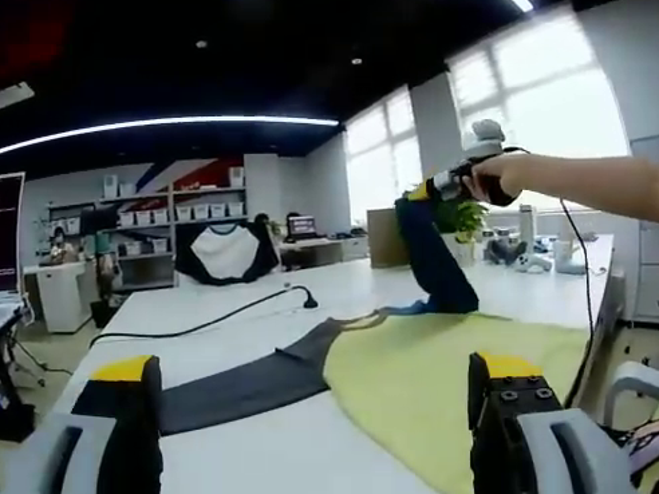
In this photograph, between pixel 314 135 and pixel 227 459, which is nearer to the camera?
pixel 227 459

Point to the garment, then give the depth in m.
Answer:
[415, 371], 0.340 m

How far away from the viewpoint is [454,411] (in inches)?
9.44

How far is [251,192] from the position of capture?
17.038ft

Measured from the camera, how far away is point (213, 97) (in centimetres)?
304.9

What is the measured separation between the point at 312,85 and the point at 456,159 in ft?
6.587

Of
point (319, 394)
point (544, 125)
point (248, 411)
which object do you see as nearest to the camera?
point (248, 411)

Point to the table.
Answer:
(283, 477)

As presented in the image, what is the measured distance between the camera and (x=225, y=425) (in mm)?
249

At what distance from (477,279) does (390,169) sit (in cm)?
319.5

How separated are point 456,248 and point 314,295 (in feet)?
1.963

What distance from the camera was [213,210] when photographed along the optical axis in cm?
483.3

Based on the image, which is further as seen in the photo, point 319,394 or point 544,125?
point 544,125

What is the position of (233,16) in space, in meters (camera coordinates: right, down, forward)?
(-0.797, -1.949, 1.692)

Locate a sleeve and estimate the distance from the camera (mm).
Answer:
(430, 257), 485 mm

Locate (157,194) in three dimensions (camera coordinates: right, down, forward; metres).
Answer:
(-3.181, -0.939, 4.454)

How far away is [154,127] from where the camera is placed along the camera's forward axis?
3.639 meters

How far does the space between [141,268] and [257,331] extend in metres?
4.977

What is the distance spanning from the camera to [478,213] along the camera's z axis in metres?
1.026

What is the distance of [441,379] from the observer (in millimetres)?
308
